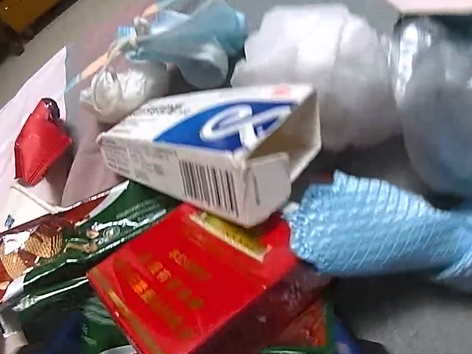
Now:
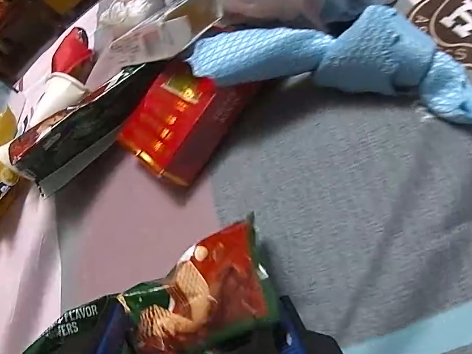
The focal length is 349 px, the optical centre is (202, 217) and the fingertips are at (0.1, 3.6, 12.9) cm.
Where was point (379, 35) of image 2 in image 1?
out of view
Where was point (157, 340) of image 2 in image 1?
out of view
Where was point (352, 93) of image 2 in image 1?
[461, 293]
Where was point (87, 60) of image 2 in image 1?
[62, 154]
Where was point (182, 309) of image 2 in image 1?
out of view
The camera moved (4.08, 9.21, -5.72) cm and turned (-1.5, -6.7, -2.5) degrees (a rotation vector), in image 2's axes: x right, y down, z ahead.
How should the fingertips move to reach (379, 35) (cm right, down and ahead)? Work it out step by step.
Match in image 1: out of view, so can't triangulate
Depth by eye ≈ 12.1 cm
Right of the camera ≈ 7.6 cm
Down from the camera ≈ -7.8 cm
From the fingertips = (right, down, depth) − fingertips = (7.6, -7.8, 12.1) − (0.1, 3.6, 12.9) = (7.5, -11.4, -0.8) cm
Between the fingers? no
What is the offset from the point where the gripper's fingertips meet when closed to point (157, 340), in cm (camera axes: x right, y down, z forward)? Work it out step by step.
Match in image 1: out of view, so can't triangulate
Depth by eye ≈ 11.4 cm
Right of the camera ≈ -1.5 cm
Down from the camera ≈ 4.2 cm
From the fingertips = (right, down, depth) − fingertips = (-1.5, 4.2, 11.4) − (0.1, 3.6, 12.9) = (-1.6, 0.6, -1.5) cm
Between the fingers? yes
